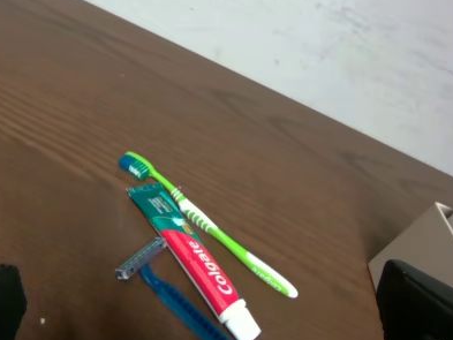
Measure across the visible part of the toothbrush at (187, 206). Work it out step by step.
Actual size ≈ 18.4 cm
Edges: (124, 156), (298, 294)
Apparent size = sqrt((298 - 124)^2 + (294 - 156)^2) = 222 px
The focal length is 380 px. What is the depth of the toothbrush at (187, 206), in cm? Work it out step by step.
Depth = focal length * actual size / apparent size = 380 * 18.4 / 222 = 31.5 cm
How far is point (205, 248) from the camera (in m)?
0.299
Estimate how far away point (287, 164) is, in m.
0.447
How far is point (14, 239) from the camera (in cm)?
24.7
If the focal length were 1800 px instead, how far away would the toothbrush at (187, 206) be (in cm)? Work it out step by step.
Depth = focal length * actual size / apparent size = 1800 * 18.4 / 222 = 149.2 cm
